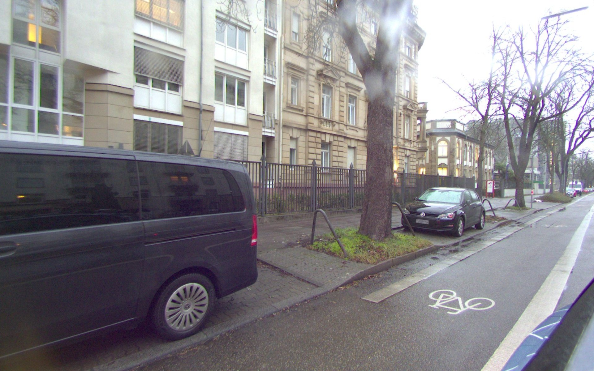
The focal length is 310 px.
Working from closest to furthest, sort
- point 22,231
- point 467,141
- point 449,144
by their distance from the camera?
1. point 22,231
2. point 449,144
3. point 467,141

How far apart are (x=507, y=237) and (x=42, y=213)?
417 inches

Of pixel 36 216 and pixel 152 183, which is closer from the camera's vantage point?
pixel 36 216

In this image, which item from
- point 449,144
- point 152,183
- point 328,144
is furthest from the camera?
point 449,144

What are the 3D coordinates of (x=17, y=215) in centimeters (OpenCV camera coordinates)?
(-200, 23, 223)

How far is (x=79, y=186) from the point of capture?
8.34ft

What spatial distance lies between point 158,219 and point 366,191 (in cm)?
543

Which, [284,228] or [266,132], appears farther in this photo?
[266,132]

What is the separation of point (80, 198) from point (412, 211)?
913cm

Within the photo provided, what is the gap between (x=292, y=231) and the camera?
27.7ft

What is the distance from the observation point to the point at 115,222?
2.65 m

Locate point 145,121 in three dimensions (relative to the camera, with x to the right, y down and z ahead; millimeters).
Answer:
(-6357, -2515, 13263)

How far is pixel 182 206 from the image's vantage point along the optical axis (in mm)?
3062

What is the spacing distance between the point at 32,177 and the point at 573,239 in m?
11.8

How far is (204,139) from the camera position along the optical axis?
49.4 feet

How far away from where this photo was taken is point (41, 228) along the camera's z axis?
230cm

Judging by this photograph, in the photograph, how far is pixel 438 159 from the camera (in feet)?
132

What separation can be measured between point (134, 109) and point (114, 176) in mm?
11717

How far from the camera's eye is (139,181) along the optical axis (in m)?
2.81

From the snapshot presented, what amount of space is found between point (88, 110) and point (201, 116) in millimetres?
4533

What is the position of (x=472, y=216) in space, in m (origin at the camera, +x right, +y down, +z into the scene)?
(5.76, 1.07, 9.87)

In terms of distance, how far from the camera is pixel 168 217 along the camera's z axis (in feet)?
9.69

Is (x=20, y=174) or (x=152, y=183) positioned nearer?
(x=20, y=174)
